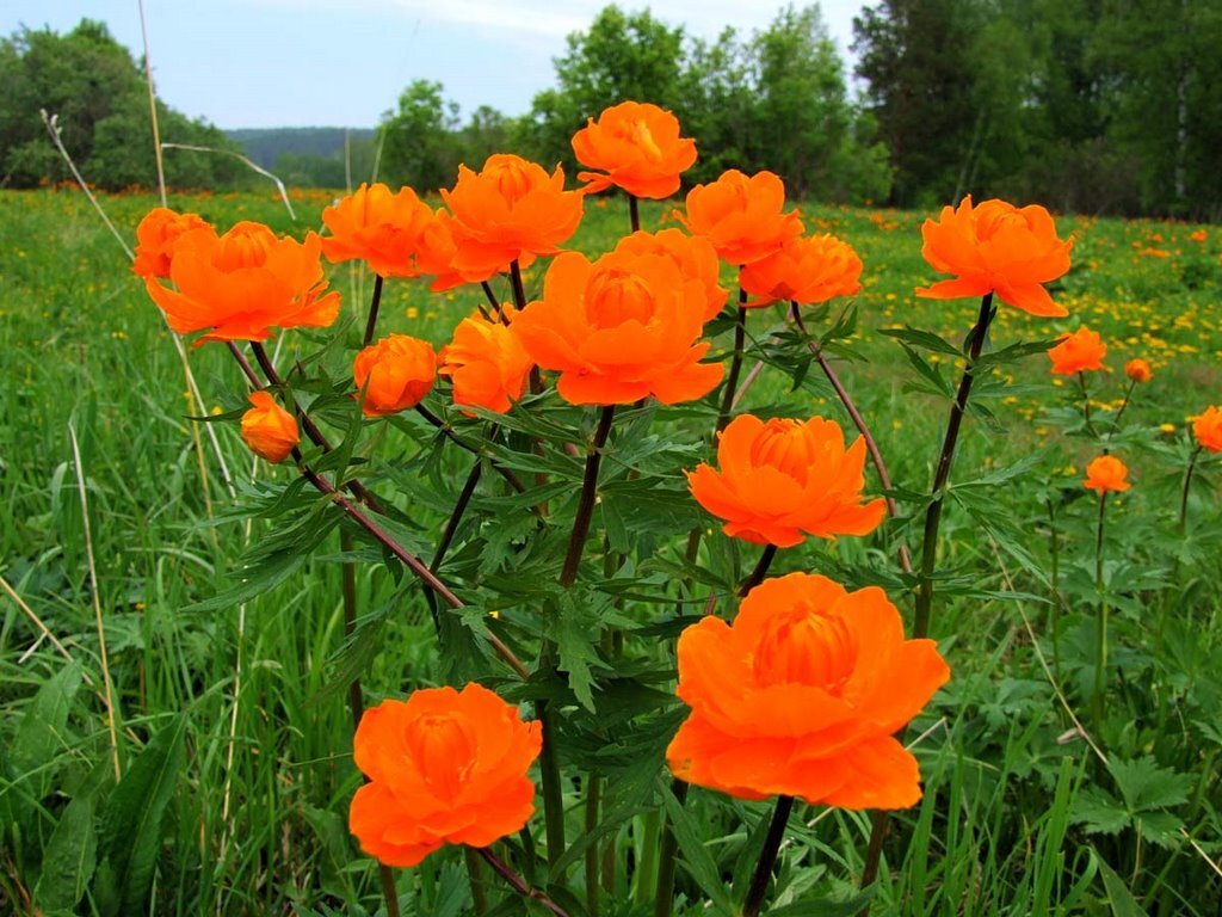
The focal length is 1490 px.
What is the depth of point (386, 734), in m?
0.337
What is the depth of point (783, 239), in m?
0.437
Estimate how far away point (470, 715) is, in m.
0.335
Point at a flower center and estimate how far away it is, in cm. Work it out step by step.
Position in the image: (806, 651)
Endpoints: (755, 650), (856, 651)
Apparent size = √((856 - 755)² + (651 - 650)²) = 101 px
True size ≈ 2.0 cm
Depth = focal length × true size / apparent size = 1490 × 2.0 / 101 = 29.5 cm
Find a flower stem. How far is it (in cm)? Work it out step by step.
Position in the image: (945, 473)
Endpoints: (913, 634), (983, 295)
Apparent size = √((983 - 913)² + (634 - 295)²) = 346 px
True size ≈ 10.4 cm
Depth = focal length × true size / apparent size = 1490 × 10.4 / 346 = 44.8 cm
